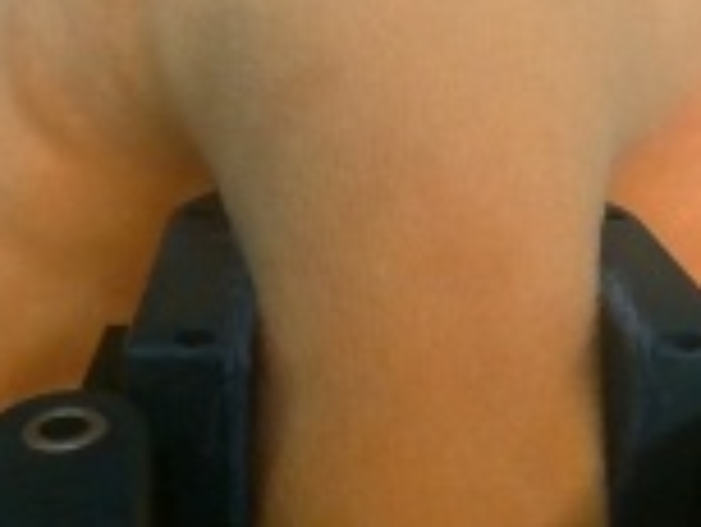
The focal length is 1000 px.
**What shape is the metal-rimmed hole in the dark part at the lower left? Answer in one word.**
Round

**Work out how far point <323, 378> is from the camera's viewpoint. Report lengths in cm. Return JSON.**
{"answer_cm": 8.6}

**Find the real distance, not the image one, between the spot @ <364, 103> and point <584, 268>. Report lengths in cm. Return JSON.**
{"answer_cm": 2.4}

**how far away is point <52, 254> from the camera in this shot
Report lengths in cm. Return JSON.**
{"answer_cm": 12.3}

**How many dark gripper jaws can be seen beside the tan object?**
There are two dark gripper jaws.

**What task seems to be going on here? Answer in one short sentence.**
A gripper seems to be grasping a smooth tan-orange object.

**Could you estimate how far the spot @ <364, 103> is from the camera? Report lengths in cm. Return JSON.**
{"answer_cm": 8.9}

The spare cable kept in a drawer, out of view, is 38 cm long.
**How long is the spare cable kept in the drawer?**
38 cm long

